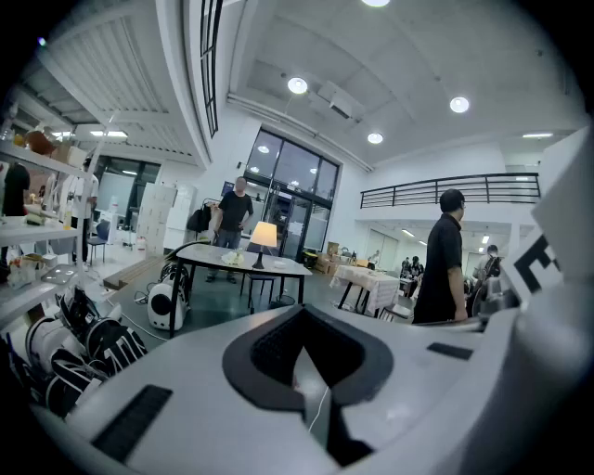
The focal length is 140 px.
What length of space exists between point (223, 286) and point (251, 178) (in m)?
3.37

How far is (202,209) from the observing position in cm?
318.1

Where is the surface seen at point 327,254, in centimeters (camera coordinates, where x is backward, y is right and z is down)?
(-494.7, 99.0, 69.9)

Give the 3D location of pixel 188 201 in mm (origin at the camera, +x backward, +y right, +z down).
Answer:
(-3003, -2827, -857)

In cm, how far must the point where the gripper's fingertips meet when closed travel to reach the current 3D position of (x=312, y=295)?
269.8

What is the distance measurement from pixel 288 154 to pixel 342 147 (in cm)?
203.7

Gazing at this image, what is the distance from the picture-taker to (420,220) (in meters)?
3.49

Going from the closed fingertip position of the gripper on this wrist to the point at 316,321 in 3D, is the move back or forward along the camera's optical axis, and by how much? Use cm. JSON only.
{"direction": "back", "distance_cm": 2.6}

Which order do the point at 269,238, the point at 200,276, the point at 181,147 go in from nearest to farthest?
the point at 269,238 < the point at 200,276 < the point at 181,147

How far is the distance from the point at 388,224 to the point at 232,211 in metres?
5.62

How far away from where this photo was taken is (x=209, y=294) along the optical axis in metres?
1.65

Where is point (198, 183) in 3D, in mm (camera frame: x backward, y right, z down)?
(-3272, -2806, -1444)

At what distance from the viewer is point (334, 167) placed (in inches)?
215.15

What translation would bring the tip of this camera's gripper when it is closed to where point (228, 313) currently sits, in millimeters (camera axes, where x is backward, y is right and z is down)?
(-1292, -824, 849)

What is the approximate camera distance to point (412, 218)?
145.86 inches

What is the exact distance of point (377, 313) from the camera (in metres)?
1.87

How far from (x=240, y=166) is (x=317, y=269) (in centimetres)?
416.7

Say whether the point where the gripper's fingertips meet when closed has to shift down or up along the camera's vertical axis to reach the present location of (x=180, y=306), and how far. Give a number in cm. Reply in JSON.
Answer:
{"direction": "down", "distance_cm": 57.5}

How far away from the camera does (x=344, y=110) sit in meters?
2.87

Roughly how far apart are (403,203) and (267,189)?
457.2cm

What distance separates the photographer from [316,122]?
4.13 m

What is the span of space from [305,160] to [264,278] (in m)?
4.72

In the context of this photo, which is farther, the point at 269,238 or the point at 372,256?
the point at 372,256

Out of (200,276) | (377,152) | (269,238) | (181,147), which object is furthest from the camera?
(377,152)

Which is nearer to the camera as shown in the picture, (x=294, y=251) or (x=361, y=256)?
(x=294, y=251)

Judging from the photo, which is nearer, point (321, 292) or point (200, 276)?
point (200, 276)

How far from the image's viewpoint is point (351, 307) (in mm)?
2236
